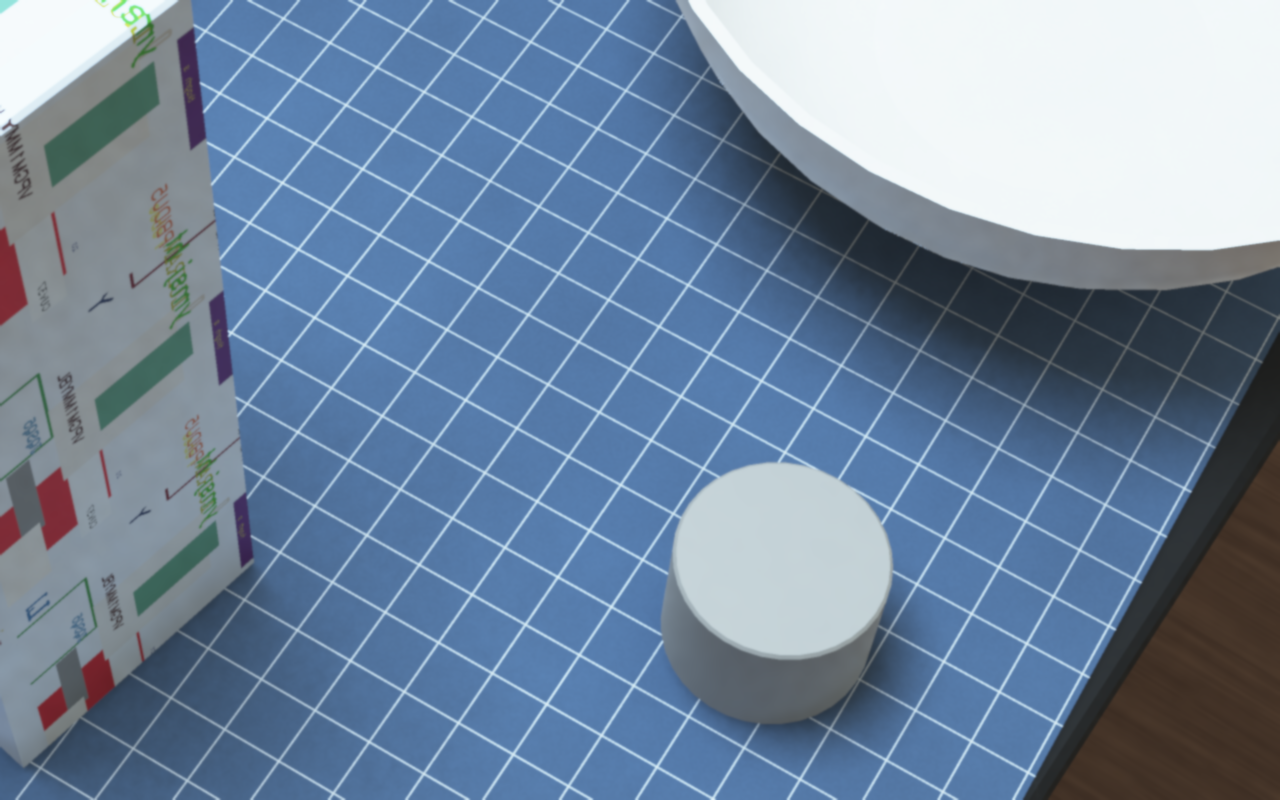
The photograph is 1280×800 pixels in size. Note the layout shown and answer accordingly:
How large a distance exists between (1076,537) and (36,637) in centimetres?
20.8

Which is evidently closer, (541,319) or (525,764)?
(525,764)

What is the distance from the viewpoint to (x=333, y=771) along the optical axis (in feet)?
1.69

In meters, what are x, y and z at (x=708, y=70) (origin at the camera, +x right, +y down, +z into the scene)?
(0.015, -0.073, 0.606)

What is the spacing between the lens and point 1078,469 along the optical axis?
0.56 metres

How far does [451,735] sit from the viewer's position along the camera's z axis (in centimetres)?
52.1

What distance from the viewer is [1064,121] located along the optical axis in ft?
1.97

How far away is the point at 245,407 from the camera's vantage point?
0.55 metres

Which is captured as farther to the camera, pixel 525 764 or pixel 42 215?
pixel 525 764

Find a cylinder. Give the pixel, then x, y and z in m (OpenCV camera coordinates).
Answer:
[775,592], at (0.025, 0.036, 0.507)

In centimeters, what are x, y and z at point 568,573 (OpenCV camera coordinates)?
(-1.4, 3.4, 54.0)

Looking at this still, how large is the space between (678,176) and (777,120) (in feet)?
0.22

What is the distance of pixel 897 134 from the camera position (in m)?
0.59

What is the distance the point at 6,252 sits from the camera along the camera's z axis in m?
0.39

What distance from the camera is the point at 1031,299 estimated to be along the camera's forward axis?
1.907 feet

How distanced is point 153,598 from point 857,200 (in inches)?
6.08

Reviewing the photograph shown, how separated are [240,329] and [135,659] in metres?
0.08

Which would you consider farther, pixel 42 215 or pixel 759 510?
pixel 759 510
